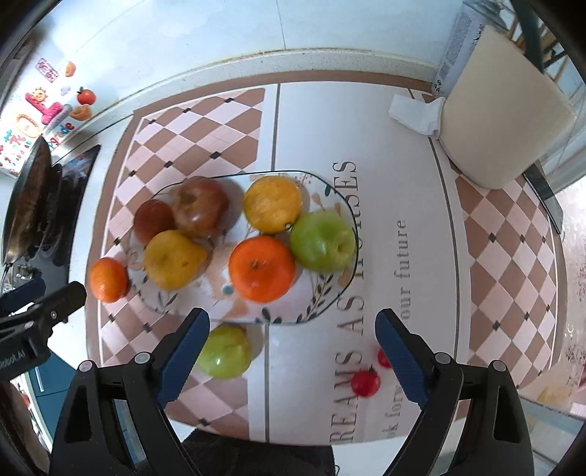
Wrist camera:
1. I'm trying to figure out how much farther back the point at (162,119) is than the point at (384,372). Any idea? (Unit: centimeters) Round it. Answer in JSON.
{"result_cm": 12}
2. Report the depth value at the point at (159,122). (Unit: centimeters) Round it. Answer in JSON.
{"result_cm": 32}
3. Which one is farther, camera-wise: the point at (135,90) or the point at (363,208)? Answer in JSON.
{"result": "point at (135,90)"}
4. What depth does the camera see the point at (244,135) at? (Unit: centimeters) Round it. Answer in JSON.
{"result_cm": 29}
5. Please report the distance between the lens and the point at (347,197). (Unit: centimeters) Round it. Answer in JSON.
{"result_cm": 25}
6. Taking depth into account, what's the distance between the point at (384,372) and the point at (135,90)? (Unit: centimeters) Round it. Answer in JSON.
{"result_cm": 64}
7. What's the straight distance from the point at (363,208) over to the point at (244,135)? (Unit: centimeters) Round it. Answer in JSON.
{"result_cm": 19}
